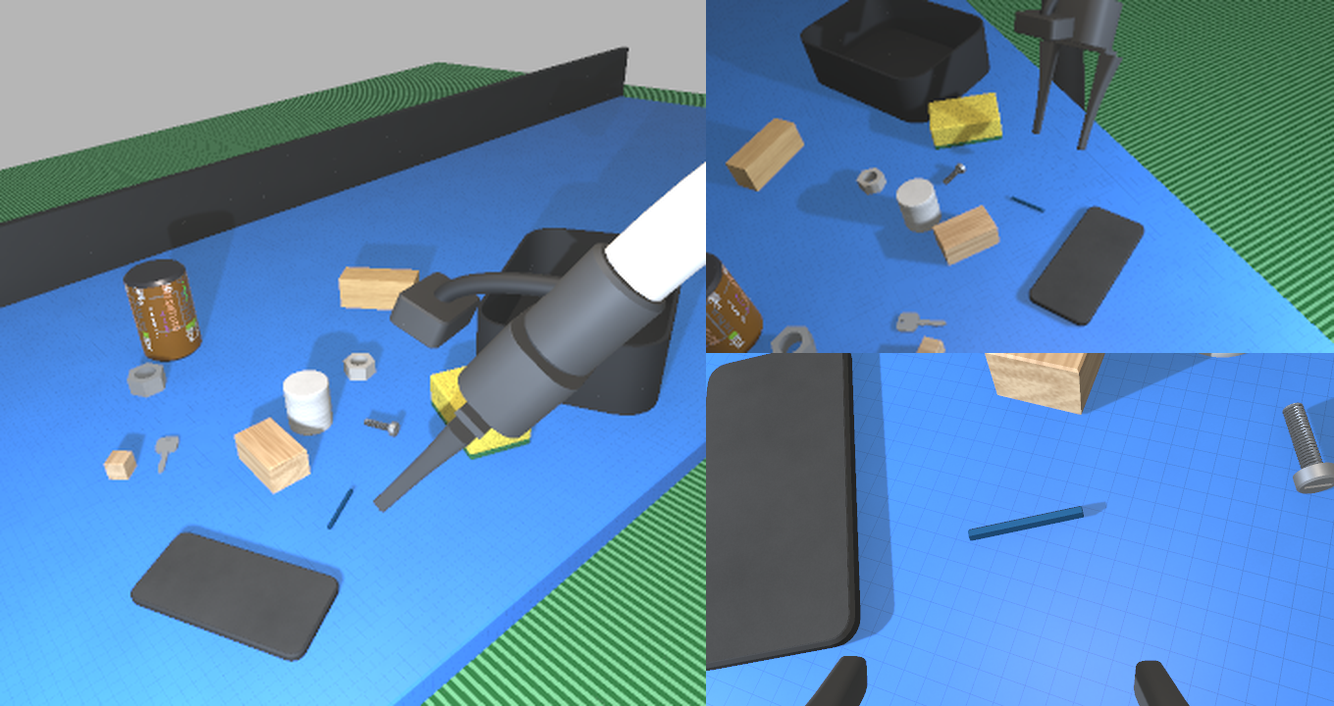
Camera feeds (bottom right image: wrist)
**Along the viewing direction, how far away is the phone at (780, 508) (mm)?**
226 mm

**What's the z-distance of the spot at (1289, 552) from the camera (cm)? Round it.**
20 cm

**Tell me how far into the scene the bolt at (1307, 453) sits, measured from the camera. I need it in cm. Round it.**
20 cm

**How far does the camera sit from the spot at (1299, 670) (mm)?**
180 mm

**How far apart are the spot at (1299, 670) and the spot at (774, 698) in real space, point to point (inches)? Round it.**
8 in

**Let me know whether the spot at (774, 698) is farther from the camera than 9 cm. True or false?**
true

